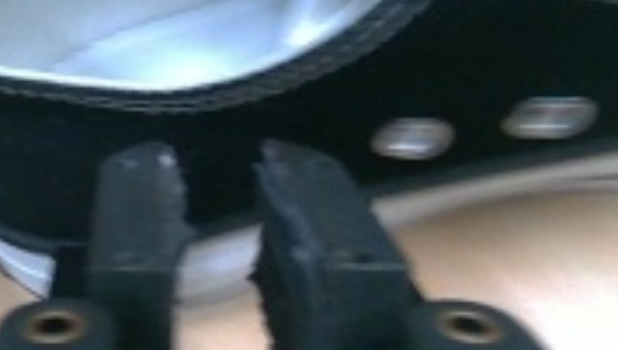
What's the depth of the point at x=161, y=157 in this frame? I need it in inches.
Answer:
3.9 inches.
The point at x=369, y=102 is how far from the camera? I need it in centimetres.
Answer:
11.5 centimetres.
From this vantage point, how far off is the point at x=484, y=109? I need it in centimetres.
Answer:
12.5 centimetres.
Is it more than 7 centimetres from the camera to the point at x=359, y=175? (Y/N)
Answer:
Y.
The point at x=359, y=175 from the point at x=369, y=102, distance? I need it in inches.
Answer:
0.5 inches.
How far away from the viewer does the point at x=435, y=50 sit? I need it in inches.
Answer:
4.6 inches.
